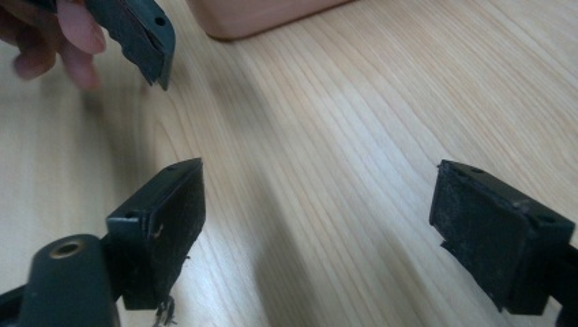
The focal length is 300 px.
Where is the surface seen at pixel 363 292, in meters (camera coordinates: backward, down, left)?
(-0.114, 0.050, -0.029)

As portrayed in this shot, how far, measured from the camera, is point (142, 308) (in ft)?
0.224

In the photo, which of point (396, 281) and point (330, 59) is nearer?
point (396, 281)

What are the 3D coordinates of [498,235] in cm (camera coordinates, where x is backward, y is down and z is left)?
(-6.8, 1.6, -4.9)

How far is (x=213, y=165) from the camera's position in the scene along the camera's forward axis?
148 millimetres

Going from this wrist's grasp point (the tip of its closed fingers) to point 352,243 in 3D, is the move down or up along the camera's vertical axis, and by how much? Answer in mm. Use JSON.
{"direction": "down", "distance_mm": 25}

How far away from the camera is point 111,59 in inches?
7.64

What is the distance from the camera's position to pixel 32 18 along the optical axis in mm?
152

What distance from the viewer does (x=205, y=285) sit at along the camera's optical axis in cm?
12.2

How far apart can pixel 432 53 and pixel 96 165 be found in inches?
7.69

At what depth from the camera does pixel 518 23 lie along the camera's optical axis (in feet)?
0.562

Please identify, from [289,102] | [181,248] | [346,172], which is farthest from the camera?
[289,102]

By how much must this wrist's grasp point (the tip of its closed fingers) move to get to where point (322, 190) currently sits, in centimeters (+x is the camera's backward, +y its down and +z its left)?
(-2.4, 0.4, -0.7)

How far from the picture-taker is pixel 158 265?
67 millimetres

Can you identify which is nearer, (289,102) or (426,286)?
(426,286)

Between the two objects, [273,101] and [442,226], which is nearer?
[442,226]

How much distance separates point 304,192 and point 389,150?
4.6 cm

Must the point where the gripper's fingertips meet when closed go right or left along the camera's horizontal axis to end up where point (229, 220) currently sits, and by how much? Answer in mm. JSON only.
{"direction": "left", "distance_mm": 35}

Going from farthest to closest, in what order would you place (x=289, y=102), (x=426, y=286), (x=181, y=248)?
(x=289, y=102), (x=426, y=286), (x=181, y=248)

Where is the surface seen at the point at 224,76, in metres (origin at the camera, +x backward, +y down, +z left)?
(-0.177, -0.052, 0.038)

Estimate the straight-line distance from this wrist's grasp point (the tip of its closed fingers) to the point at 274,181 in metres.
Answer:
0.032

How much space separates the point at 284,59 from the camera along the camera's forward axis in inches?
7.02

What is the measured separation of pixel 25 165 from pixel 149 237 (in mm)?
151

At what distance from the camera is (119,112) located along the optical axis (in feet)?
0.564

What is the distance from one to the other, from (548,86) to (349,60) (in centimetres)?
10.1

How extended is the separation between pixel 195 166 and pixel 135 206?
2.6 cm

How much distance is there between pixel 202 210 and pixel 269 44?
12.9 cm
